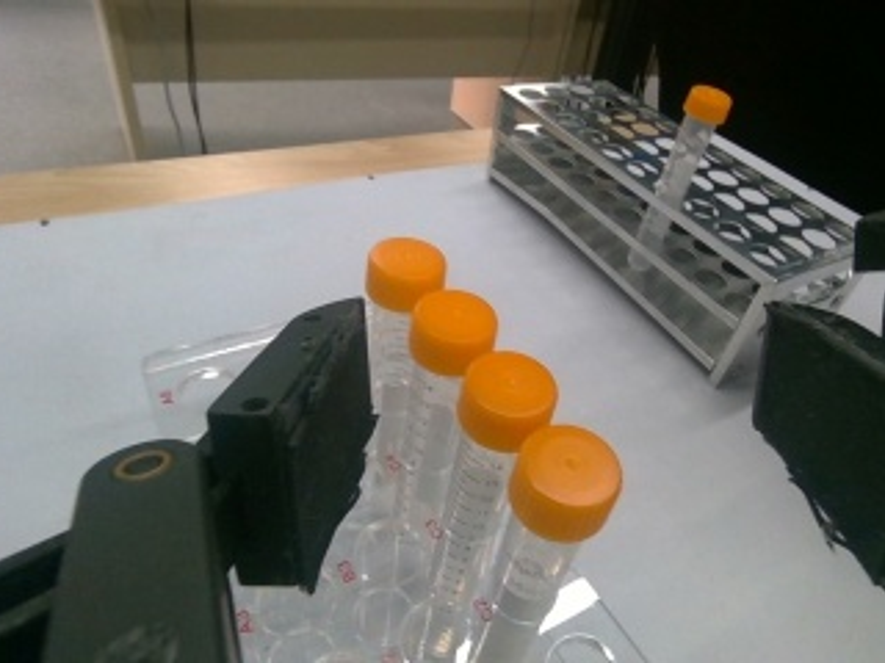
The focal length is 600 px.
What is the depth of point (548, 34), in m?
1.74
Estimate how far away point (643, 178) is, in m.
0.35
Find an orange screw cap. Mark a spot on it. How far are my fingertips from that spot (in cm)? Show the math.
Where the fingertips would meet: pixel (557, 342), depth ≈ 11.2 cm
Orange screw cap: pixel (565, 476), depth ≈ 11.3 cm
Ahead = object depth − fingertip depth = 11.3 − 11.2 = 0.1 cm
Right of the fingertips ≈ 0.2 cm
Down from the fingertips ≈ 2.5 cm
Total distance = √(ahead² + right² + down²) = √(0.1² + 0.2² + 2.5²) = 2.5 cm
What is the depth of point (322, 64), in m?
1.52
